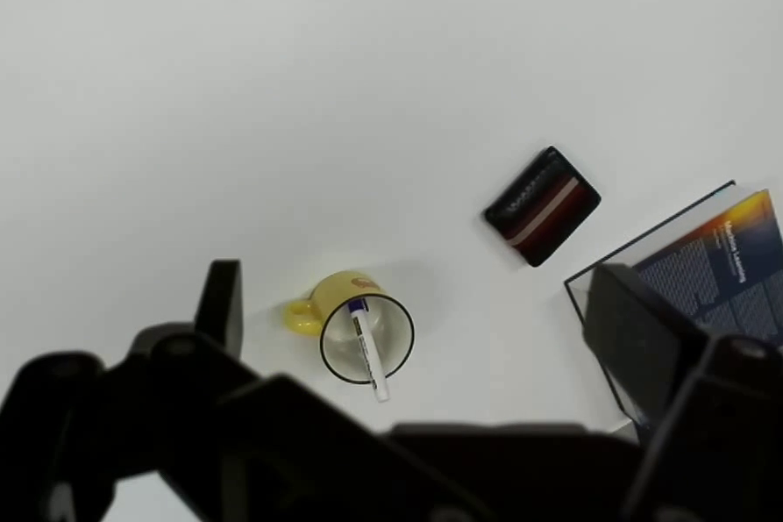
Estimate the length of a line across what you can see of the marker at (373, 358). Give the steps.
Actual size ≈ 10.4 cm
Edge pixels: (355, 300), (386, 400)
Size in the image = √((386 - 355)² + (400 - 300)²) = 105 px
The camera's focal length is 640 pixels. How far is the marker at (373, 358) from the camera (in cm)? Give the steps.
Depth = focal length · actual size / size in the image = 640 · 10.4 / 105 = 63.4 cm
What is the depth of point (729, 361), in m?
0.111
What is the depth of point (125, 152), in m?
0.626
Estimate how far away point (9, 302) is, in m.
0.639
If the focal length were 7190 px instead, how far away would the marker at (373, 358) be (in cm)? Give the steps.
Depth = focal length · actual size / size in the image = 7190 · 10.4 / 105 = 712.2 cm
